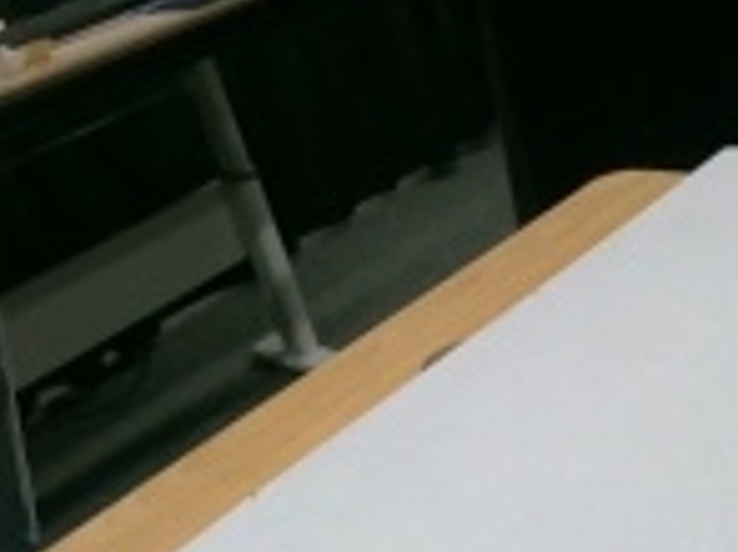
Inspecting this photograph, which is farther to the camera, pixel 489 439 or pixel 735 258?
pixel 735 258

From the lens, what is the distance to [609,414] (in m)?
0.47

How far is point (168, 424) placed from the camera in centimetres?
202.2

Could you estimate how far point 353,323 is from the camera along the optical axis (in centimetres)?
216.1

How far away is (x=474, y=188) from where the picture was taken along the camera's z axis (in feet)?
8.78

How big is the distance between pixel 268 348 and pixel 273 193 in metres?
0.54

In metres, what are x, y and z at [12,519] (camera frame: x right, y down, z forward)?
(-0.029, 0.020, 0.091)

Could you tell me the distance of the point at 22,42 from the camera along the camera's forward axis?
1.49 meters

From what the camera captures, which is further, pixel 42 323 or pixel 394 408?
pixel 42 323

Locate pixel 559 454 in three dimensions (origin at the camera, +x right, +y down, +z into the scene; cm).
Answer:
(8.1, 7.5, 44.9)

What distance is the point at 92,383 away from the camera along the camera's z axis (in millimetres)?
2267

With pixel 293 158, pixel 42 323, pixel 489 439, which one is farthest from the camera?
pixel 293 158

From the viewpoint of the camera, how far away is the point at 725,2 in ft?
4.93

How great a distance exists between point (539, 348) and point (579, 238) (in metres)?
0.17

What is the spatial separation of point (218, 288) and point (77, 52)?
1220mm

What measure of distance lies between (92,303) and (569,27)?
901 millimetres

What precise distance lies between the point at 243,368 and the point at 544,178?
779mm

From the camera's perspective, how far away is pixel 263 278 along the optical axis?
6.523 ft

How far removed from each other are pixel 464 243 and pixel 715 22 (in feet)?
3.03

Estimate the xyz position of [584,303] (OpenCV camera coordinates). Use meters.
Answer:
(0.114, 0.015, 0.569)

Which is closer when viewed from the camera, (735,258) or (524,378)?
(524,378)

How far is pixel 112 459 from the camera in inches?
77.39

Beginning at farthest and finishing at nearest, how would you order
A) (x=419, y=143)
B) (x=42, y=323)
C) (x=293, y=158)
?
1. (x=419, y=143)
2. (x=293, y=158)
3. (x=42, y=323)
